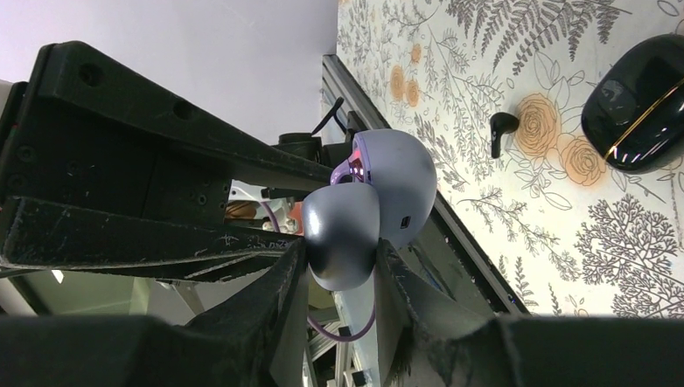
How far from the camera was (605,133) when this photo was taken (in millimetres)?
164

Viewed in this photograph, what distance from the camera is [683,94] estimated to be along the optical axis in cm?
13.5

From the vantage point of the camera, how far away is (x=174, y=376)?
0.036 m

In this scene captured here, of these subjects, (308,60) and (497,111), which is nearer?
(497,111)

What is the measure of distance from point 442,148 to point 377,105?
6.68 inches

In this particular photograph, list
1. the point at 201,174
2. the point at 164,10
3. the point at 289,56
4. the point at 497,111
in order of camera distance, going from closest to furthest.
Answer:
1. the point at 201,174
2. the point at 497,111
3. the point at 164,10
4. the point at 289,56

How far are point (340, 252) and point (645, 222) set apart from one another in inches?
6.04

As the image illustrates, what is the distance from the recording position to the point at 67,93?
126mm

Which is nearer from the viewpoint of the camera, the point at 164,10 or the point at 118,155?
the point at 118,155

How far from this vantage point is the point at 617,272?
19.2 cm

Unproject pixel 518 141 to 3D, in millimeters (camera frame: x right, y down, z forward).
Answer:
(118, -35, 251)

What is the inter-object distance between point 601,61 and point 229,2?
61.4 cm

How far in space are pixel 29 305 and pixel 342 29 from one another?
3.389 metres

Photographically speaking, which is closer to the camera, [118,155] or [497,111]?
[118,155]

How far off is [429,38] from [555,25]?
148 millimetres

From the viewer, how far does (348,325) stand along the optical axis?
84.8cm

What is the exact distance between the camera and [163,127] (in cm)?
14.6

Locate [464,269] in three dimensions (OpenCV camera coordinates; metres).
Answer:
(0.109, 0.068, 0.336)

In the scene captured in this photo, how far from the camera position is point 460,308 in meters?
0.077

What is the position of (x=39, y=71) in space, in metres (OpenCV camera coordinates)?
(-0.102, -0.041, 0.127)

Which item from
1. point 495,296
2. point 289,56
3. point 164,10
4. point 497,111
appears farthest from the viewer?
point 289,56

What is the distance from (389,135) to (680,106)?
0.109m

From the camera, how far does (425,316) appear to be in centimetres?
7.2
